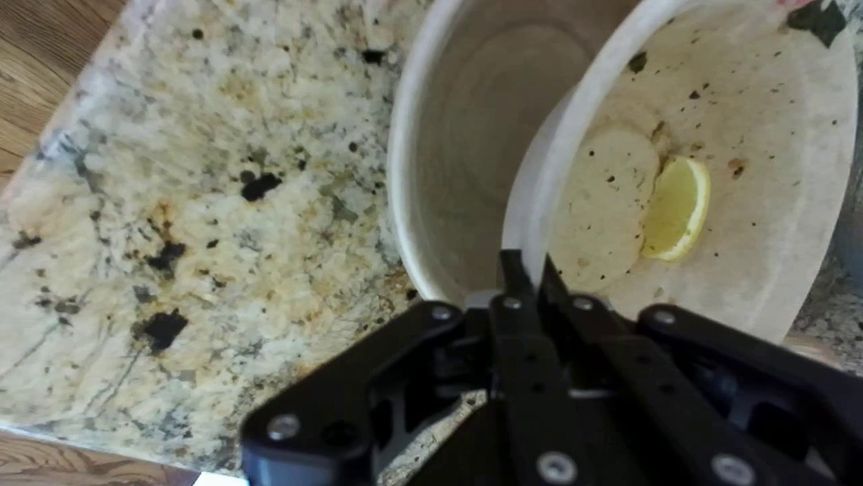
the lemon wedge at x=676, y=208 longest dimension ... 2.1 inches.
